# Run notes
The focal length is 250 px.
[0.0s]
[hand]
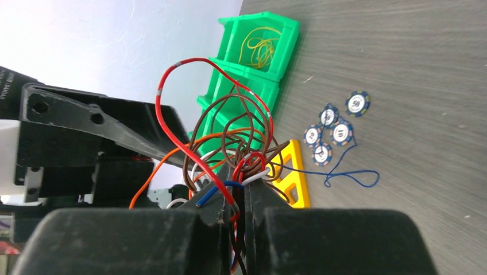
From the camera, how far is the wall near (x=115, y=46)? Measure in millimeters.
750 millimeters
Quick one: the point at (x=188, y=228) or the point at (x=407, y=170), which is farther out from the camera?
The point at (x=407, y=170)
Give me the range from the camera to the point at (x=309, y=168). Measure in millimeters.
434 millimeters
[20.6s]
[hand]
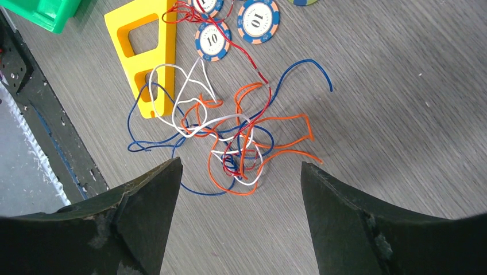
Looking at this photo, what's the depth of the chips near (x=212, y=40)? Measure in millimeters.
240 millimeters
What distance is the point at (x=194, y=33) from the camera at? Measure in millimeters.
251 millimeters
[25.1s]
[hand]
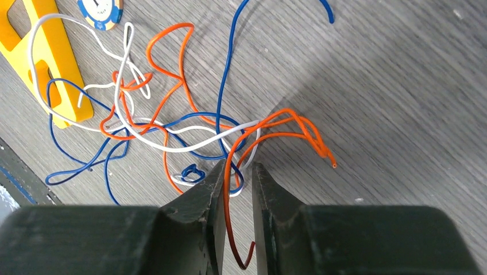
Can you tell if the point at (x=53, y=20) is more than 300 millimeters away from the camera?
No
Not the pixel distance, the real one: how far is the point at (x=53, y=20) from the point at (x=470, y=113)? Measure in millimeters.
251 millimeters
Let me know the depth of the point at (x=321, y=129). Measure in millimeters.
128 millimeters
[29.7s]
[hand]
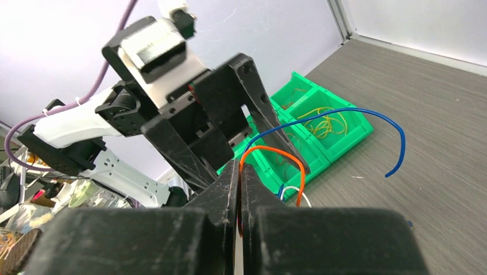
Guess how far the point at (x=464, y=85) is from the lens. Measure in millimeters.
520 millimeters
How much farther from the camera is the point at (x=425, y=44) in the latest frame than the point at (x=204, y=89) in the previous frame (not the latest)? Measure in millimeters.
479 millimeters
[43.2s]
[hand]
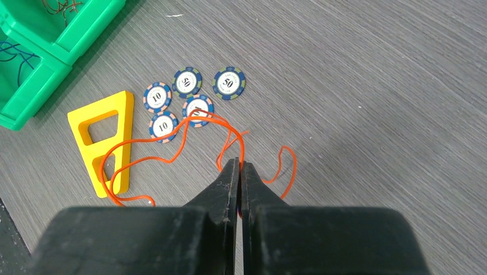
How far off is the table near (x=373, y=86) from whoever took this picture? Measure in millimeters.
252 millimeters
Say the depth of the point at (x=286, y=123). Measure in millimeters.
271 millimeters
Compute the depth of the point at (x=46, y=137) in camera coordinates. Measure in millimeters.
361 millimeters
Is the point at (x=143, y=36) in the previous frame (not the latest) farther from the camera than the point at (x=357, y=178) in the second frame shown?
No
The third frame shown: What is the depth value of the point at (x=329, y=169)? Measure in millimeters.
135 millimeters
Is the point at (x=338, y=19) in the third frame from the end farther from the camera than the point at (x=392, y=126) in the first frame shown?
No
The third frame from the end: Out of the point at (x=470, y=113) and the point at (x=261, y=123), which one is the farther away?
The point at (x=261, y=123)
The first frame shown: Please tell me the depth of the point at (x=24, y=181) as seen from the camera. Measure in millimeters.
184 millimeters
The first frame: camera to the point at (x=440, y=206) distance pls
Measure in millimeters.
262 millimeters
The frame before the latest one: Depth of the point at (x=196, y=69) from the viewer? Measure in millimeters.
227 millimeters
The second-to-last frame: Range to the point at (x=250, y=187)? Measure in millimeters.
100 millimeters
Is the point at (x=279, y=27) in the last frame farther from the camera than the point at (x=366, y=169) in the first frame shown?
No
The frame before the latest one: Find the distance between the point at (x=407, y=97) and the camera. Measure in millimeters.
580 millimeters
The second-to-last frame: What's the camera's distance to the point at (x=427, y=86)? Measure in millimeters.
567 millimeters
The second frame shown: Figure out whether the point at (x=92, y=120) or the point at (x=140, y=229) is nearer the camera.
The point at (x=140, y=229)
